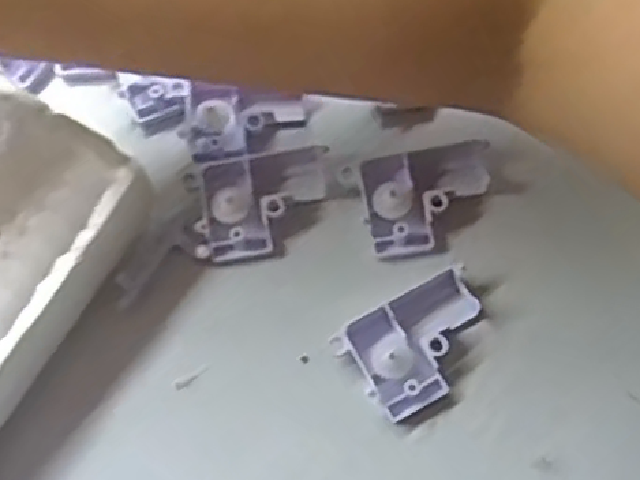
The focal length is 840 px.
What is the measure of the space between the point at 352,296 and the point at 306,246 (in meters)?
0.025

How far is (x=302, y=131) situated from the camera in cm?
32.1

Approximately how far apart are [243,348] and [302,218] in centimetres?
5.2

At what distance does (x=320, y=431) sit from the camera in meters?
0.282

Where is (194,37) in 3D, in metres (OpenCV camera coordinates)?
(-0.036, -0.059, 0.243)

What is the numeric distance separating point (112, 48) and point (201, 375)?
0.376 feet

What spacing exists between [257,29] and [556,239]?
0.132m

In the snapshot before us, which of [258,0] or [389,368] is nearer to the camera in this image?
[258,0]

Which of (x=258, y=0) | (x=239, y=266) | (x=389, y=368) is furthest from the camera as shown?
(x=239, y=266)

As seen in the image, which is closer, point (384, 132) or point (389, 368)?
point (389, 368)

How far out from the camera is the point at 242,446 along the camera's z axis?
0.283m

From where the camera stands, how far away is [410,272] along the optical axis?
29.9 centimetres

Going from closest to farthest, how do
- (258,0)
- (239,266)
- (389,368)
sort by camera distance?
(258,0) < (389,368) < (239,266)

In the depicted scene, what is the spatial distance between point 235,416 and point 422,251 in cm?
8.7

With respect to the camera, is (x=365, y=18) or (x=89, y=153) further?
(x=89, y=153)

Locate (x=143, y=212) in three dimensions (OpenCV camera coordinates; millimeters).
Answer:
(-64, -10, 303)

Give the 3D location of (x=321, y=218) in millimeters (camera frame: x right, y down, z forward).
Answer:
(0, -8, 309)

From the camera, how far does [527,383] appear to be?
284 millimetres

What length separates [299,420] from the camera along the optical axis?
28.4 cm

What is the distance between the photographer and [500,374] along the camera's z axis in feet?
0.938

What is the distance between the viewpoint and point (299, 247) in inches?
12.09

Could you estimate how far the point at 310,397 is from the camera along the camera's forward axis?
287 mm

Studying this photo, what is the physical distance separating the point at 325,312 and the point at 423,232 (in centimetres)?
4.5
